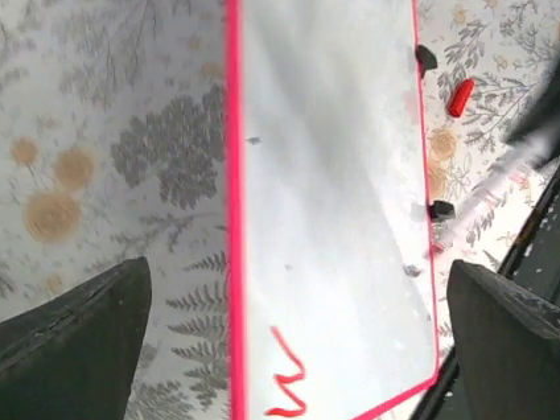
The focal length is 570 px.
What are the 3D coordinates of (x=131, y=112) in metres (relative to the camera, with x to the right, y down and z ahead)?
(-0.121, -0.080, 0.472)

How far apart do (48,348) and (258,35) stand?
203 mm

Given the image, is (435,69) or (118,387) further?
(435,69)

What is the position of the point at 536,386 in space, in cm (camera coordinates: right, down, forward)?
(4.2, 2.9, 9.0)

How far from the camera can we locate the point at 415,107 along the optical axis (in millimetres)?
495

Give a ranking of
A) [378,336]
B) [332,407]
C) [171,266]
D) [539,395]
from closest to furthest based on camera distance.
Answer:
1. [539,395]
2. [332,407]
3. [378,336]
4. [171,266]

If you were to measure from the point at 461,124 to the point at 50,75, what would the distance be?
374 mm

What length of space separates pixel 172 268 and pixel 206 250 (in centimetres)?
3.1

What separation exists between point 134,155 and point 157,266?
92mm

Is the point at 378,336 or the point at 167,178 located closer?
the point at 378,336

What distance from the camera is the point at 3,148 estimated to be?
0.444 m

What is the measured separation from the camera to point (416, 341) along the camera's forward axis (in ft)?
1.391

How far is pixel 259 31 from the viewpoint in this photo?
266mm

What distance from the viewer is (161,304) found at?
45.1 cm

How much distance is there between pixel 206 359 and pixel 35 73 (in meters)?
0.266

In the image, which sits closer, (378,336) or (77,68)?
(378,336)

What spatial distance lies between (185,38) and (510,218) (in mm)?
350

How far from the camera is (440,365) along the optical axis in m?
0.497

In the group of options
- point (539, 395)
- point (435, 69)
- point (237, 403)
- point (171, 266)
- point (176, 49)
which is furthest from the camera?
point (435, 69)

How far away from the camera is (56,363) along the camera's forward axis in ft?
0.310

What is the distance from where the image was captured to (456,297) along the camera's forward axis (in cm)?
13.9

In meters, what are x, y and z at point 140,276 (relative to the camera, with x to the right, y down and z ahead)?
(-0.033, 0.016, 0.139)

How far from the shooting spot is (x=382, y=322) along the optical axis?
0.366 metres
